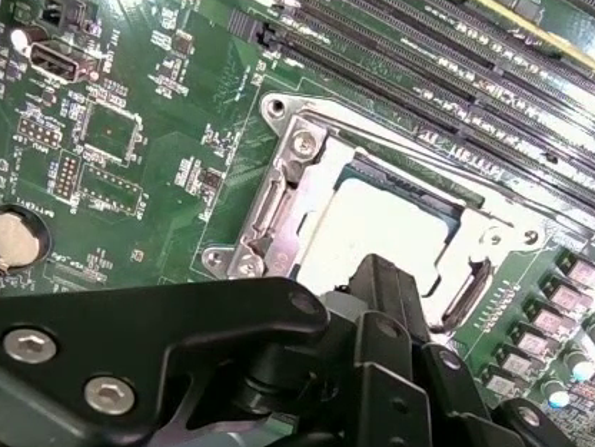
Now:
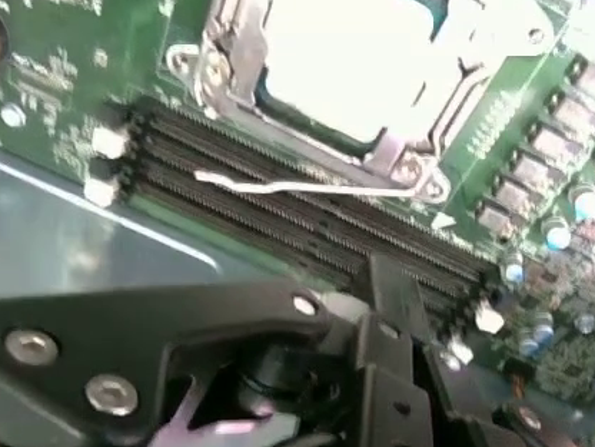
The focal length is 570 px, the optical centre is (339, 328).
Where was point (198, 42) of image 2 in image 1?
[233, 244]
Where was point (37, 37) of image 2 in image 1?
[78, 239]
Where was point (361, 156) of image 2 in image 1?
hidden
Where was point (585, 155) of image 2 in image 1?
[577, 327]
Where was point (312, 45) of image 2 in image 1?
[341, 247]
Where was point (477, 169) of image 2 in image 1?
[482, 342]
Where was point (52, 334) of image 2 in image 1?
on the gripper
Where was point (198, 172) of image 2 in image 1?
hidden
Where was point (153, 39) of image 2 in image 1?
[190, 240]
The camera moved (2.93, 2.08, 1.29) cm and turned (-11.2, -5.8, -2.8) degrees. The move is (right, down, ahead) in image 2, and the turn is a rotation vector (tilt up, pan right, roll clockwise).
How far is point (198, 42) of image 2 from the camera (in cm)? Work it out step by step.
Match in image 1: (233, 244)
Lens distortion: small
With the camera's turn undone = (233, 244) rotated by (11.2, 5.8, 2.8) degrees = (295, 123)
Parallax in x = 295 - 198 = 97 px
Pixels from centre = 295 - 339 = -44 px
Depth = (focal length × move right - pixels from centre × move ahead) / parallax = (570 × 2.93 - (-44) × 1.29) / 97 = (1670.1 - (-56.76)) / 97 = 1726.86 / 97 = 17.8 cm
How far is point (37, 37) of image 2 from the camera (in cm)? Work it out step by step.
Match in image 1: (78, 239)
Lens distortion: small
With the camera's turn undone = (78, 239) rotated by (11.2, 5.8, 2.8) degrees = (141, 114)
Parallax in x = 141 - 37 = 104 px
Pixels from centre = 141 - 339 = -198 px
Depth = (focal length × move right - pixels from centre × move ahead) / parallax = (570 × 2.93 - (-198) × 1.29) / 104 = (1670.1 - (-255.42)) / 104 = 1925.52 / 104 = 18.5 cm
